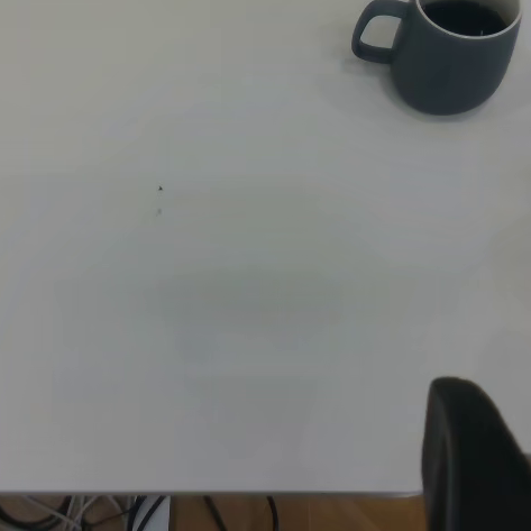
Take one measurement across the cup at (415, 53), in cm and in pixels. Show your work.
Real size ≈ 13.1 cm
Edges: (354, 53), (511, 53)
Size in pixels = 511 − 354 = 157 px
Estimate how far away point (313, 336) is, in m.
0.50
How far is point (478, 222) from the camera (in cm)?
54.1
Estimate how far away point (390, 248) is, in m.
0.53
